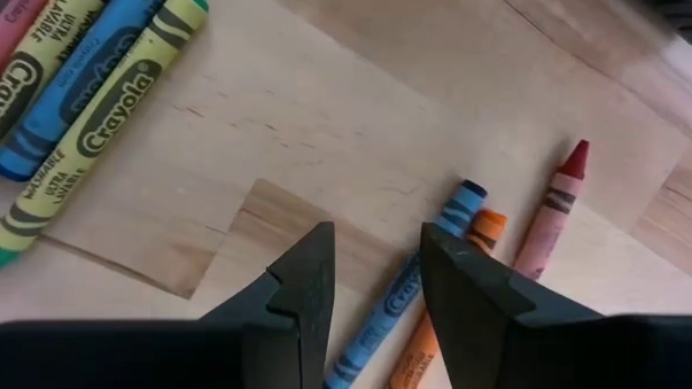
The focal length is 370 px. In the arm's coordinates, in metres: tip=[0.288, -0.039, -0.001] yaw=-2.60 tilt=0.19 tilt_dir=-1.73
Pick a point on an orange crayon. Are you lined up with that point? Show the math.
Orange crayon: at (414, 357)
Spot straight below the gripper: (380, 232)
Error right in the picture ≈ 0.011 m
Error up in the picture ≈ -0.043 m
Picture right, in the arm's axes = (cos(yaw), sin(yaw)) = (cos(-2.60), sin(-2.60)) = (-0.857, -0.516)
Picture up, in the arm's axes = (-sin(yaw), cos(yaw)) = (0.516, -0.857)
Move = error right × picture right + error up × picture up = 0.011 × (-0.857, -0.516) + (-0.043) × (0.516, -0.857) = (-0.032, 0.031) m
Goal = tip + move = (0.288, -0.039) + (-0.032, 0.031) = (0.256, -0.008) m
Distance to move = √((-0.032)² + 0.031²) = 0.045 m
Lined up (within 0.02 m)? 0.045 ≥ 0.02, so no
